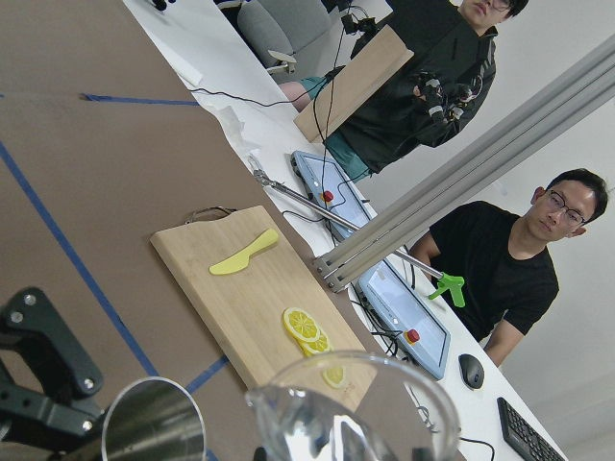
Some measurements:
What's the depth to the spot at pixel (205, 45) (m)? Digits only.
1.27
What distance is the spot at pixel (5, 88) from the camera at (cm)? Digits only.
52
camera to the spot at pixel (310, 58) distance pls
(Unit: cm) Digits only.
264
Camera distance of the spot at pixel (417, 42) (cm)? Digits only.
121
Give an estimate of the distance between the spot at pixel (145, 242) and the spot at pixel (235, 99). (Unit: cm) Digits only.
77
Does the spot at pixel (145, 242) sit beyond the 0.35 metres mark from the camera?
yes
